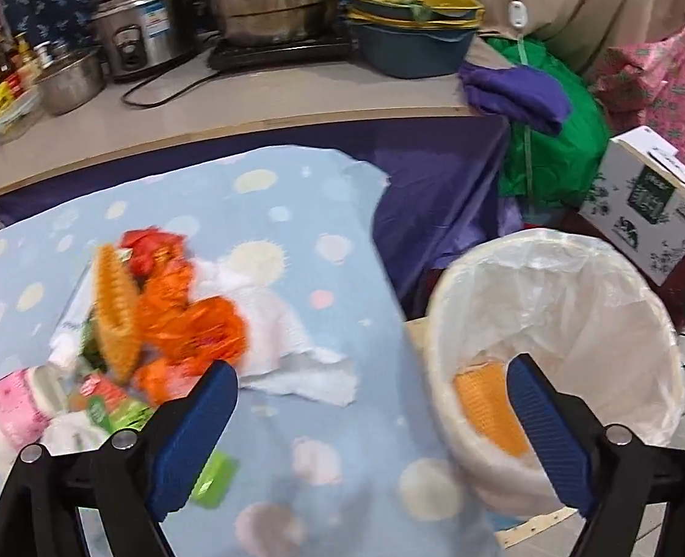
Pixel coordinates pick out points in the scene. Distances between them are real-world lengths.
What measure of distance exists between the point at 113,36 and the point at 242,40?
1.032ft

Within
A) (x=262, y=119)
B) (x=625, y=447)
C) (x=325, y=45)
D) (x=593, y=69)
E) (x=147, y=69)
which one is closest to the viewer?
(x=625, y=447)

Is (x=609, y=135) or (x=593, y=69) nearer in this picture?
(x=609, y=135)

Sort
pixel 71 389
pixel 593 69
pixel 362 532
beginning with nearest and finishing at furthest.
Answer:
pixel 362 532, pixel 71 389, pixel 593 69

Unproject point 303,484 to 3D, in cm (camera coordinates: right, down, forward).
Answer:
(-3.0, 14.6, 23.8)

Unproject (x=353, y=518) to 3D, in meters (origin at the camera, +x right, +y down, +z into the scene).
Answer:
(0.004, 0.167, 0.222)

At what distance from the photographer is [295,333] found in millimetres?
282

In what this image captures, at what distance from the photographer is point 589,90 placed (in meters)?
0.77

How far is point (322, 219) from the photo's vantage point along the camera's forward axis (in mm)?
402

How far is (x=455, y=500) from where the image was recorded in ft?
0.75

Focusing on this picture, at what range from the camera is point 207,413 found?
3.76 inches

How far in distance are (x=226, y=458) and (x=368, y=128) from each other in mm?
558

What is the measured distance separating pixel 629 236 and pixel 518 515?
2.236 ft

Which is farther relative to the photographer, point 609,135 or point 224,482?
point 609,135

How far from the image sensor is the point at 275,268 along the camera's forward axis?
357 mm

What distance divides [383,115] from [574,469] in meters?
0.52

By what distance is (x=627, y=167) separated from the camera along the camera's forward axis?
1.900 feet

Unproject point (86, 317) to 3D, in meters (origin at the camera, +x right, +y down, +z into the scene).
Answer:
(-0.226, 0.038, 0.274)

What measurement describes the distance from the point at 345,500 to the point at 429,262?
0.68 meters

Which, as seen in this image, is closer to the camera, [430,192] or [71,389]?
[71,389]

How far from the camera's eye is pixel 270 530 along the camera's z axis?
0.21 metres

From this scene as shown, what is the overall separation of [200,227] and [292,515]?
0.30 meters

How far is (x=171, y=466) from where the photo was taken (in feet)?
0.24
